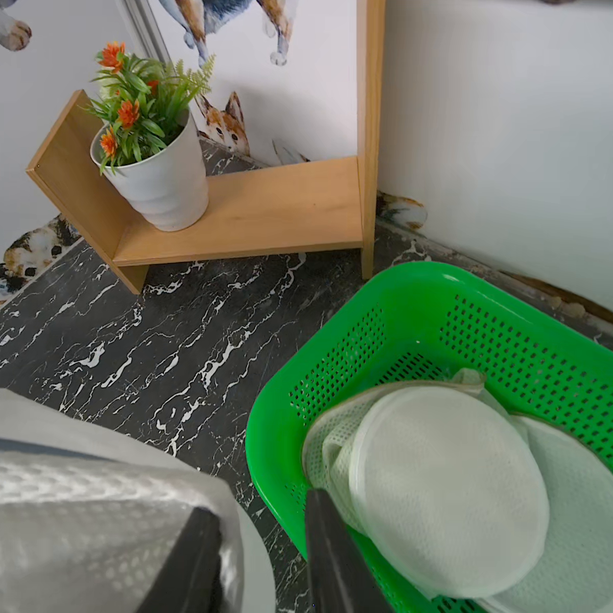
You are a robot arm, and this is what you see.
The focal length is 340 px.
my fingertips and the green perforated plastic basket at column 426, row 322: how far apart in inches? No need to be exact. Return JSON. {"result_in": 13}
